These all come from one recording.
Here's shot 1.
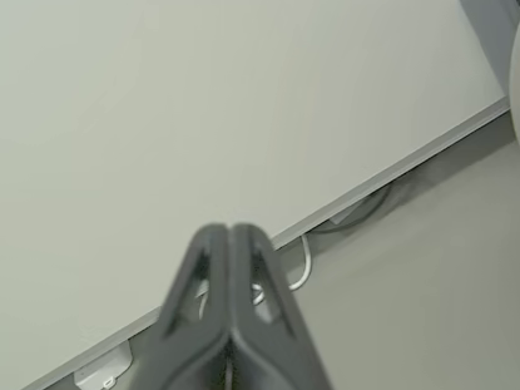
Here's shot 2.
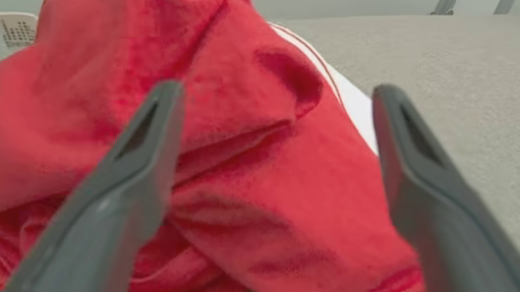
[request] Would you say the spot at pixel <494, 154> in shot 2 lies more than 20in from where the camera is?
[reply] Nope.
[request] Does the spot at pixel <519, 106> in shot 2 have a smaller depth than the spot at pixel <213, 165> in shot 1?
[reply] Yep.
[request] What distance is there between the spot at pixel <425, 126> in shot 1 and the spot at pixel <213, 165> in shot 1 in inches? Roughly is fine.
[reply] 11in.
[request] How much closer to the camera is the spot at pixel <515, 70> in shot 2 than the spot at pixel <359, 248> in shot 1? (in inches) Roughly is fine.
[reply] 16in.
